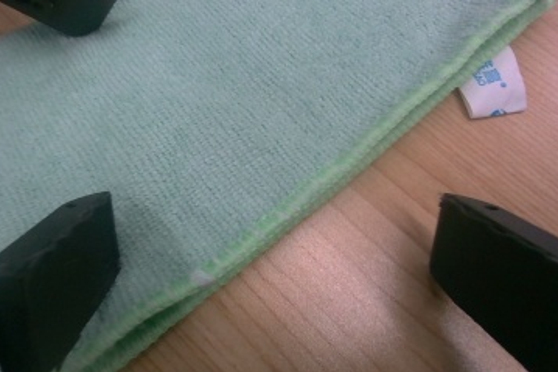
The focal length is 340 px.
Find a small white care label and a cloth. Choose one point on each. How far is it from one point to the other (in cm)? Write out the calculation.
Small white care label: pixel (495, 91), depth: about 11.8 cm
Cloth: pixel (213, 111), depth: about 10.1 cm
Gap in the image plane: about 9.8 cm
Depth gap = 11.8 - 10.1 = 1.7 cm
Straight-line distance = sqrt(gap in the image plane^2 + depth gap^2) = sqrt(9.8^2 + 1.7^2) = 9.9 cm
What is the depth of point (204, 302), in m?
0.09
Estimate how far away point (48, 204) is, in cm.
9.2
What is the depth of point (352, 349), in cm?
9.0
